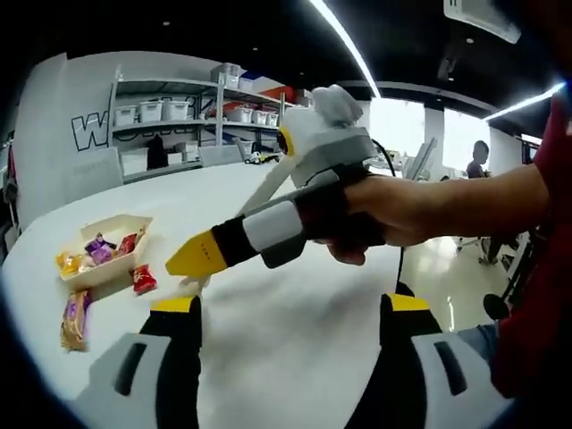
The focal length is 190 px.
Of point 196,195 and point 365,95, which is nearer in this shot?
point 196,195

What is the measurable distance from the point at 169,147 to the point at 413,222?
2940 millimetres

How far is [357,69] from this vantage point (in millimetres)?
3229

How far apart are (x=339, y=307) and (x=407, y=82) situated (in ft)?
18.322

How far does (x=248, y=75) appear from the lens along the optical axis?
9.838 feet

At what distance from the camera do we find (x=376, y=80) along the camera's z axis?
3.672m

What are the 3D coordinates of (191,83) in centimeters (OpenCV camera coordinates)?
(-128.2, -171.3, 177.7)

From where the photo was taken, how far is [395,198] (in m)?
0.126

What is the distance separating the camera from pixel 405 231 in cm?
14.6

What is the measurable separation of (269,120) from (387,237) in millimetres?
3631

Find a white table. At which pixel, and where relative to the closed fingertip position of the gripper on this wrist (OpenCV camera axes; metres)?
(268, 313), offset (-0.016, 0.039, 0.029)

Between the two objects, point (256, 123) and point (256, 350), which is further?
point (256, 123)

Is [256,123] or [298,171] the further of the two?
[256,123]

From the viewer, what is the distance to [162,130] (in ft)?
6.473

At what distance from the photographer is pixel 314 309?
0.158m

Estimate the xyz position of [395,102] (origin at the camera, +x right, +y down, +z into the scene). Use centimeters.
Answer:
(307.8, -325.7, 412.8)

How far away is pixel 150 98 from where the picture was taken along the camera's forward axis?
5.554ft

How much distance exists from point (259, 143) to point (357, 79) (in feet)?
10.511
